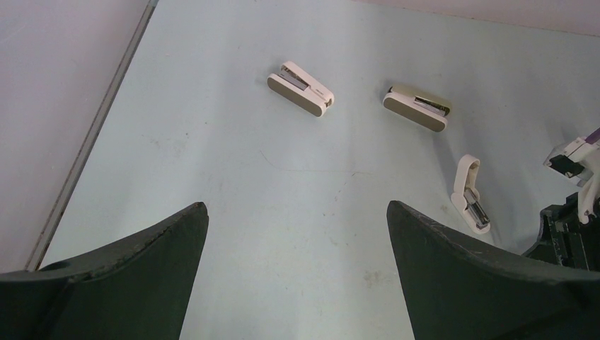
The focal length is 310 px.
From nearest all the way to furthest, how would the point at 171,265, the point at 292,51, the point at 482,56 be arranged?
the point at 171,265 < the point at 292,51 < the point at 482,56

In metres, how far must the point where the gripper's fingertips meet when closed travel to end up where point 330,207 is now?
0.269

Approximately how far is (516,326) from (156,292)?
3.78 inches

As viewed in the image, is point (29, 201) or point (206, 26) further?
point (206, 26)

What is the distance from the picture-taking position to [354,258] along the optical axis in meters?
0.387

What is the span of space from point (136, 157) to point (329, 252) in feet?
0.957

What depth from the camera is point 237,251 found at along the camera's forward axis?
377 mm

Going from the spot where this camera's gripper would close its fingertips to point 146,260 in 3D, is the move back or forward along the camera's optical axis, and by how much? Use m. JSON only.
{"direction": "back", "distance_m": 0.061}

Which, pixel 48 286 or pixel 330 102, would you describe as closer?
pixel 48 286

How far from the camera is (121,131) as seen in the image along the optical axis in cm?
43.3

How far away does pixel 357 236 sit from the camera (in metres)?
0.400

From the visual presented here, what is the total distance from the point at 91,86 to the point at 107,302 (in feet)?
1.680

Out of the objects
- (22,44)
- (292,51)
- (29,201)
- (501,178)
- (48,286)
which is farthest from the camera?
(292,51)

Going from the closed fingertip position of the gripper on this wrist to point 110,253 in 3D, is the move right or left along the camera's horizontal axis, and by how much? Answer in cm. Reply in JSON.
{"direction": "left", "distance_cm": 5.0}

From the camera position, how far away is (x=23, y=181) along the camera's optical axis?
1.196 ft

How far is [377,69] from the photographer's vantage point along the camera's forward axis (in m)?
0.535

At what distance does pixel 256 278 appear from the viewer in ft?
1.197

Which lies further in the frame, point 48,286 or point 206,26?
point 206,26

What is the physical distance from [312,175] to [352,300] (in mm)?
171

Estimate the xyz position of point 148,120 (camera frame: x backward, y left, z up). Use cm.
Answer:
(-44.5, 22.6, 7.5)

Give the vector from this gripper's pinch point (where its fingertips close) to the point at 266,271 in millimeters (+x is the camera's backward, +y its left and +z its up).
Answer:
(-221, 41, -105)

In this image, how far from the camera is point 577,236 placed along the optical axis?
0.941ft

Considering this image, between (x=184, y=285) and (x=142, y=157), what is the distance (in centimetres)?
35.4

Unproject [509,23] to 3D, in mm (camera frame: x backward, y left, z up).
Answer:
(-636, -437, 312)

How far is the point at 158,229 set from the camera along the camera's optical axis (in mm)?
105

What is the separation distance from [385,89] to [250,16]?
0.284 m

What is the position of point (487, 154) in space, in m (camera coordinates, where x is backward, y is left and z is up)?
(-0.479, -0.293, 0.025)
